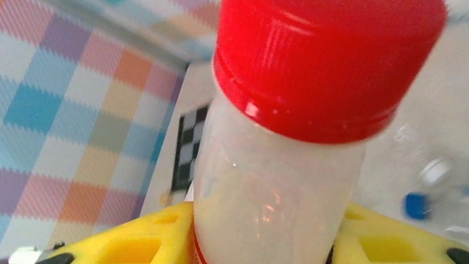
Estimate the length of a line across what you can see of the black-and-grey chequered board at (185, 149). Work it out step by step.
True size ≈ 17.7 cm
Endpoints: (176, 191), (194, 110)
Size in pixels = √((194 - 176)² + (191 - 110)²) = 83 px
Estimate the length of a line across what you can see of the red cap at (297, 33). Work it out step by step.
True size ≈ 3.3 cm
Endpoints: (221, 12), (420, 69)
Size in pixels = √((420 - 221)² + (69 - 12)²) = 207 px
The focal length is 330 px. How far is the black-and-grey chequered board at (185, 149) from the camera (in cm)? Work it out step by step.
Depth = focal length × true size / size in pixels = 330 × 17.7 / 83 = 70.4 cm
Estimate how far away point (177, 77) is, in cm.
95.9
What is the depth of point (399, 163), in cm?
43.4
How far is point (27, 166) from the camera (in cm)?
68.7
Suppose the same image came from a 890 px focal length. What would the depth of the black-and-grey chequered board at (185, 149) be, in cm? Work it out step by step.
Depth = focal length × true size / size in pixels = 890 × 17.7 / 83 = 189.8 cm
